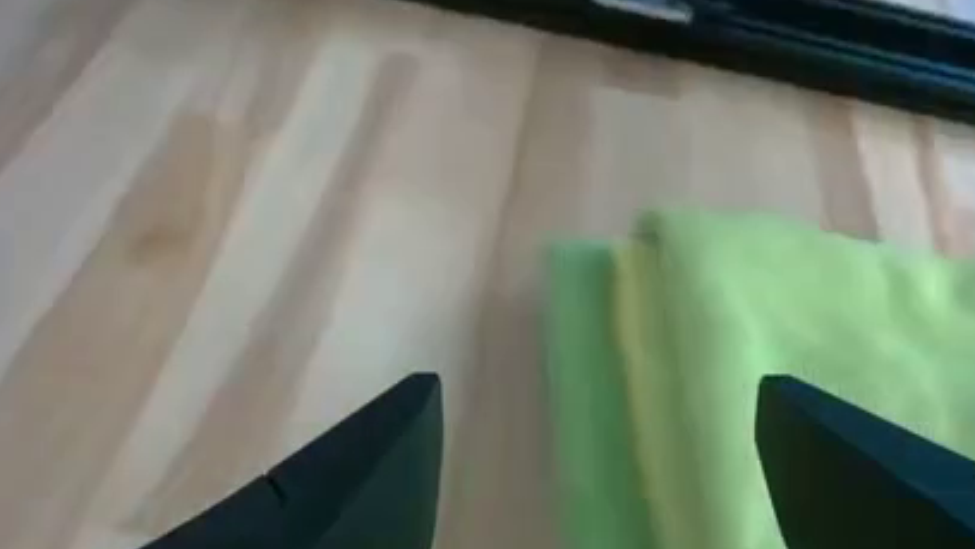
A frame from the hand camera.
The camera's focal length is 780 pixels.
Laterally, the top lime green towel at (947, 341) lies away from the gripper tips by 11.7 centimeters to the right.
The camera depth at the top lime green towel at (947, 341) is 24.8 centimeters.
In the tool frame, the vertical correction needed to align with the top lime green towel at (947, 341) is 5.1 centimeters down.
